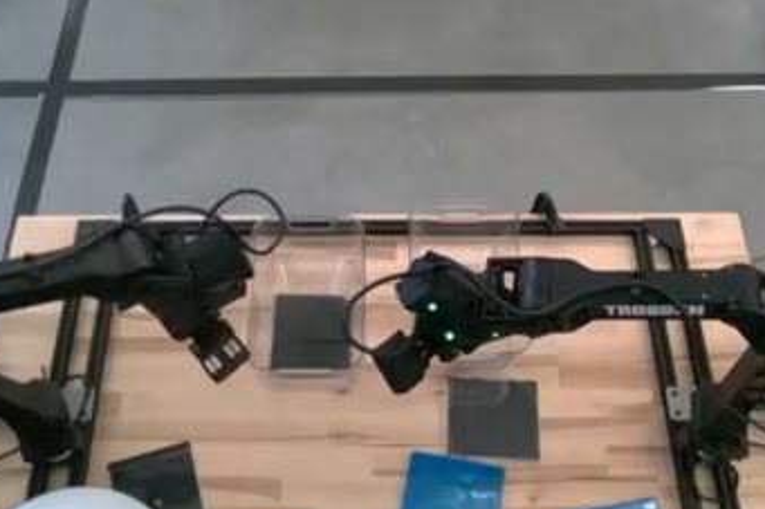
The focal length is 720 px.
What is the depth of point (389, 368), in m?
0.81
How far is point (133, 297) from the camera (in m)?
0.74
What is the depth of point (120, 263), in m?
0.71
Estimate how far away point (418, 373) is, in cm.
82.1
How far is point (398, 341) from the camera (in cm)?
81.8
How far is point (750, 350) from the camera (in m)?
0.79
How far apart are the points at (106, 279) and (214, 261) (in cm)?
12.2
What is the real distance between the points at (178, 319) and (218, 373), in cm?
8.1
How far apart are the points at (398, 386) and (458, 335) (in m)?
0.09
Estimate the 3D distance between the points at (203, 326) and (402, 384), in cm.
25.9
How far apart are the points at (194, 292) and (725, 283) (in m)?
0.56
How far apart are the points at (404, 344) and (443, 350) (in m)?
0.05
